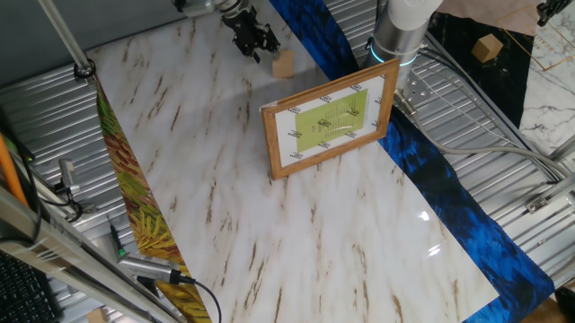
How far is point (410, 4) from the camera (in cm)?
90.1
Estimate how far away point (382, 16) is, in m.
1.000
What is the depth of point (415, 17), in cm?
92.9
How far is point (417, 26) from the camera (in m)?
0.958
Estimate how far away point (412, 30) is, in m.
0.967
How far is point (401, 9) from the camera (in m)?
0.918
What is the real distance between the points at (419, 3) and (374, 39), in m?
0.189
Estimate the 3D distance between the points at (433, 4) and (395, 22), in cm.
9.5
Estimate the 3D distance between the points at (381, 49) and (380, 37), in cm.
3.4
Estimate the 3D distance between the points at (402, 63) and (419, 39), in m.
0.079
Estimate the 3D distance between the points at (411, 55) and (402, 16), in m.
0.143
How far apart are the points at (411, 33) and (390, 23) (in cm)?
5.4
